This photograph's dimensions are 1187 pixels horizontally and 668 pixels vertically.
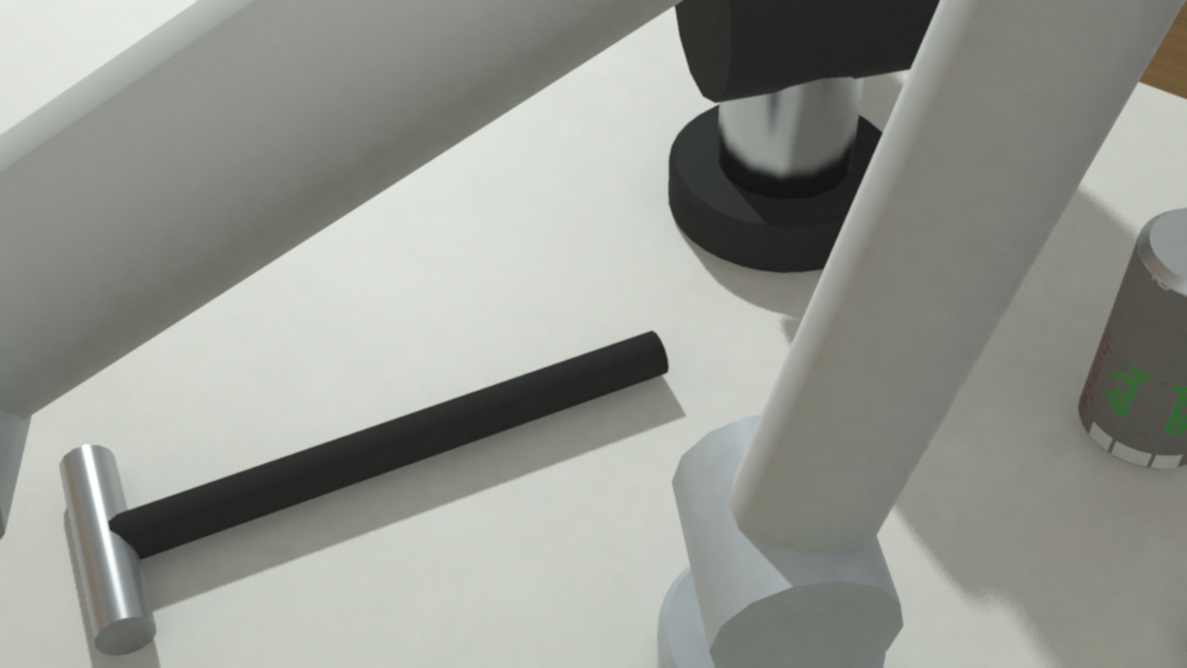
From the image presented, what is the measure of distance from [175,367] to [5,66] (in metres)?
0.36

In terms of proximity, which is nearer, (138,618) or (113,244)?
(113,244)

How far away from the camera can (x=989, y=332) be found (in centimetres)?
40.3

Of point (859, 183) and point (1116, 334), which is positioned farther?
point (859, 183)

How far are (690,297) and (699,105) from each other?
18.9 cm

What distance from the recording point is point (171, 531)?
0.61 m

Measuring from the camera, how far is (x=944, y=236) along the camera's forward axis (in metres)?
0.37

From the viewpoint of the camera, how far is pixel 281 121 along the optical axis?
0.27 m

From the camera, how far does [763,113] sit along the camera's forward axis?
2.343 feet

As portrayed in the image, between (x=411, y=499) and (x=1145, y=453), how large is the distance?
0.36 metres

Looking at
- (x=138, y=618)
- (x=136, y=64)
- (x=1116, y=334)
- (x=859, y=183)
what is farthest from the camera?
(x=859, y=183)

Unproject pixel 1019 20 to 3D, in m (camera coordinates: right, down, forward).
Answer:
(0.107, -0.079, 0.324)

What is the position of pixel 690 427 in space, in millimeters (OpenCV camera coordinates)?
(51, 49, 677)

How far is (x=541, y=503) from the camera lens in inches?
25.39

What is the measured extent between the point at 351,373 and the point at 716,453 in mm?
272

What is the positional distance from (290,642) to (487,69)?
397 millimetres

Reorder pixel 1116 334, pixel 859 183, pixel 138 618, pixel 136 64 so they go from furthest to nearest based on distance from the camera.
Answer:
pixel 859 183 → pixel 1116 334 → pixel 138 618 → pixel 136 64

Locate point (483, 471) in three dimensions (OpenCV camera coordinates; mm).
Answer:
(-56, 70, 660)

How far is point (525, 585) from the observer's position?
2.005ft

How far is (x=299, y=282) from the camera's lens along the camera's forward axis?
0.76m

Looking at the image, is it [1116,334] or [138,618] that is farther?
[1116,334]

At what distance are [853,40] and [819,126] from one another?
0.06 metres

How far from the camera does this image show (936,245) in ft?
1.22
